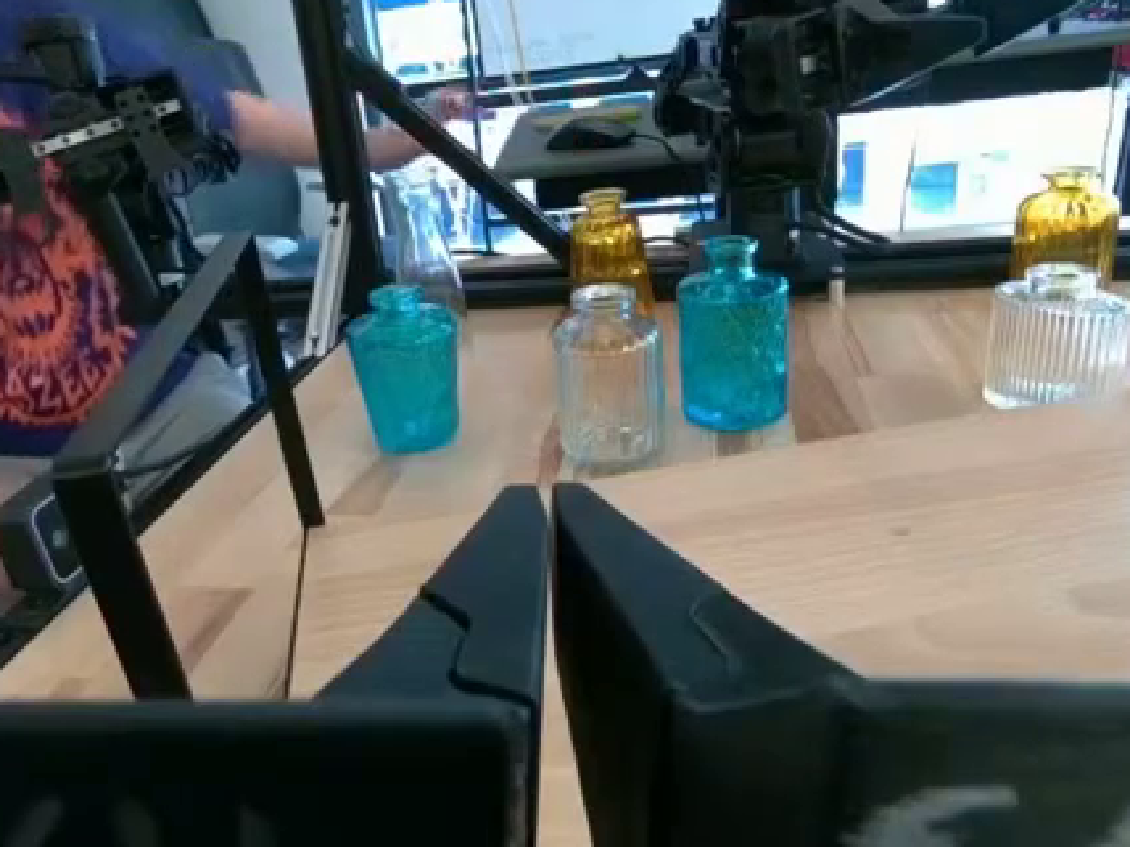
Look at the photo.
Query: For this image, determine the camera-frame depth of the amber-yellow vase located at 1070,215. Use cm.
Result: 58.7 cm
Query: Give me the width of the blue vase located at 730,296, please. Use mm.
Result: 58 mm
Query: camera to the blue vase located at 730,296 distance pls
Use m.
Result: 0.489 m
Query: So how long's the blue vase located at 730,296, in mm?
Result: 114 mm
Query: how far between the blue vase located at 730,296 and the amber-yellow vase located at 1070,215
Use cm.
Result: 29.2 cm
